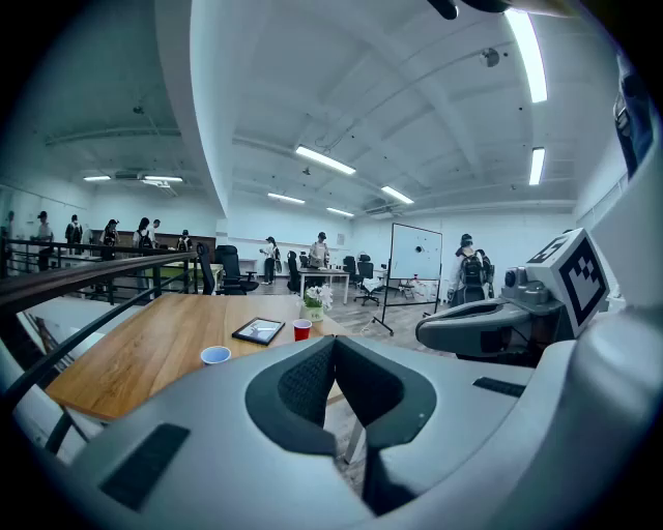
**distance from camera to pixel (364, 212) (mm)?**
6497 mm

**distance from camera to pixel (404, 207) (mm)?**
5350 mm

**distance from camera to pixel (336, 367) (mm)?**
97 mm

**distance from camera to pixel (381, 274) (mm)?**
4993 mm

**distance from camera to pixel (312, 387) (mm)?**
73 mm

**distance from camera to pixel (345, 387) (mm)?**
87 mm

